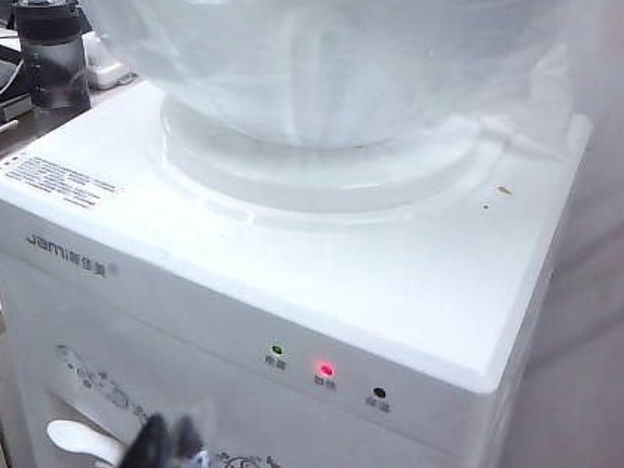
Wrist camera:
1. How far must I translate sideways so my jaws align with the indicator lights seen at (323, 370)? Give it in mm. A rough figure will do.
48mm right.
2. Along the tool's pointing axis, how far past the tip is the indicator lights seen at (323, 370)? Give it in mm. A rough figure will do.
142mm.
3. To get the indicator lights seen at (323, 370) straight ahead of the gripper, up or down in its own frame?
Down.
